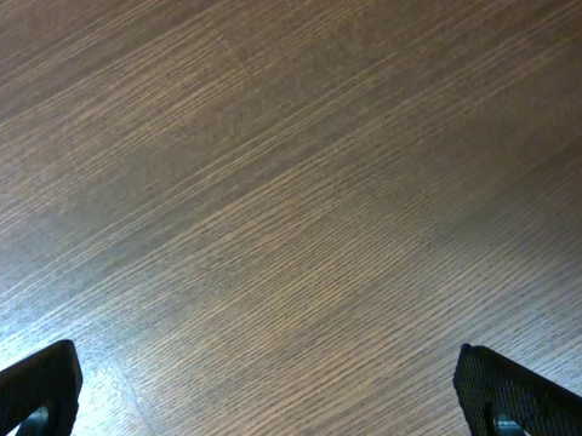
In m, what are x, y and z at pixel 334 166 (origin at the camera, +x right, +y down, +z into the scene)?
(0.026, -0.032, 0.246)

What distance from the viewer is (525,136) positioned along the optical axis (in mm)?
247

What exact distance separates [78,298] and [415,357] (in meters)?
0.209

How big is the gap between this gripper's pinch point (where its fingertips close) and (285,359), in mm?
151

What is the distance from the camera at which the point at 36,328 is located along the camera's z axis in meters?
0.239

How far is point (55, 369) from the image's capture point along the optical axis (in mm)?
82

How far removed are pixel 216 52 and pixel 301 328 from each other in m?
0.183

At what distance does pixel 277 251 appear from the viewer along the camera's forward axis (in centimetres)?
24.2

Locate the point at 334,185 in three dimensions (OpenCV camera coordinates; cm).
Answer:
(2.6, -2.0, 24.5)

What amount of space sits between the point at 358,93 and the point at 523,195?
119 mm

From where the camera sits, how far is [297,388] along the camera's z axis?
235mm

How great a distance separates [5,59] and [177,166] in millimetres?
140

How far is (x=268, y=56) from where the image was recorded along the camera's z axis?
253 millimetres

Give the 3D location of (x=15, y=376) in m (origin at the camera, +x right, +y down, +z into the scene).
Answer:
(-0.051, 0.029, 0.070)

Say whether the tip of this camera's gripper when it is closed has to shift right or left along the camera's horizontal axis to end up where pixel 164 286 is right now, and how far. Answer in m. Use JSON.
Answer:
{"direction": "left", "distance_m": 0.075}

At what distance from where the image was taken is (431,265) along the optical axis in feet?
0.790

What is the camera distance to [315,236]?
243mm

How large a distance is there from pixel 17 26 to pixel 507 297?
360 millimetres

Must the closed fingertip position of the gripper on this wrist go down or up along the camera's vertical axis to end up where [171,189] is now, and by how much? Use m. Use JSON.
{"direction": "up", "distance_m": 0.052}

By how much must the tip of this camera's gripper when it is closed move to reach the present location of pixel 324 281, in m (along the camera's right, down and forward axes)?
(0.023, 0.004, 0.145)

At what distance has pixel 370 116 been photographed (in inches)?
9.79

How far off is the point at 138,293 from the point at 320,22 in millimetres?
208
